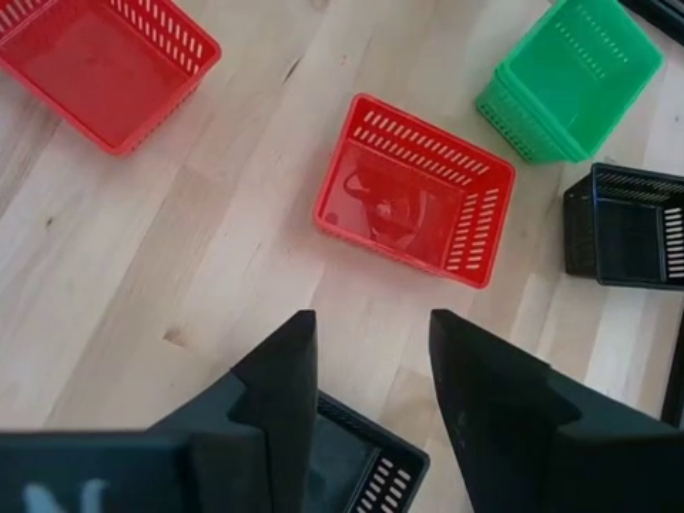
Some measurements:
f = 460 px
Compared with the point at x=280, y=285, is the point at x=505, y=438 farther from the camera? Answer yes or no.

no

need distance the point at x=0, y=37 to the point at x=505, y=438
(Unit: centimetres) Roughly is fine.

roughly 43 cm

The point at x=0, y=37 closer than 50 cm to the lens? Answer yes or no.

yes

